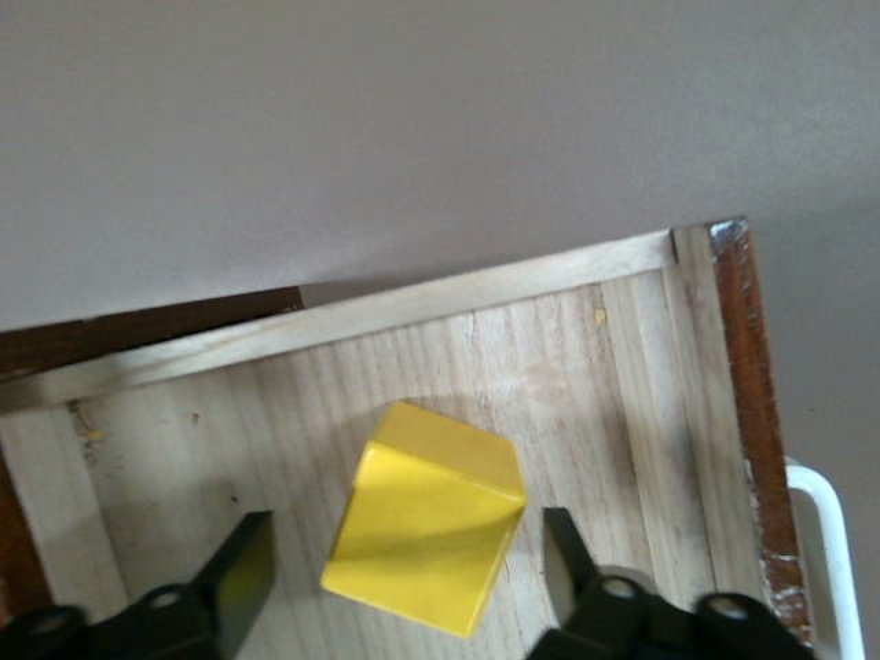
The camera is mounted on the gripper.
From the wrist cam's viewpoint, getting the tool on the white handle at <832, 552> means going down.
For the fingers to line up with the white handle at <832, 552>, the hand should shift 5.3 inches right.
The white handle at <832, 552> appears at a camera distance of 6.6 inches.
